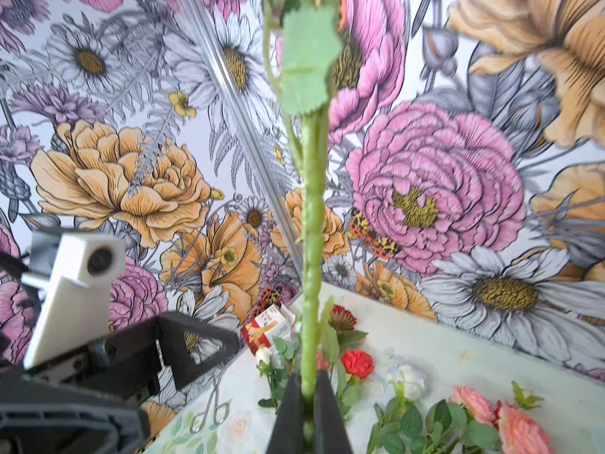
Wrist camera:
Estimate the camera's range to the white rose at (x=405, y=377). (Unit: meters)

0.488 m

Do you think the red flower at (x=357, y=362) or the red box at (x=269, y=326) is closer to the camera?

the red flower

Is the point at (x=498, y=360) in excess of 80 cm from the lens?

nope

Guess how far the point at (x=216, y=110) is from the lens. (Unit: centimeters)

71.2 cm

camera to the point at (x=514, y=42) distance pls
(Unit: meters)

0.320 m

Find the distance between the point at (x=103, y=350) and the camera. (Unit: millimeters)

178 mm

